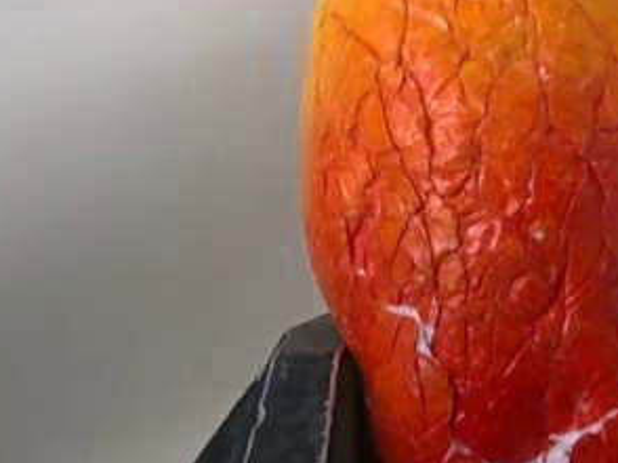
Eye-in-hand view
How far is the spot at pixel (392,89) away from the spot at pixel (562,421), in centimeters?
3.0 centimeters
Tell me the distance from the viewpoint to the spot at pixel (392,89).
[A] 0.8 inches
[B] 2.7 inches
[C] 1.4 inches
[B]
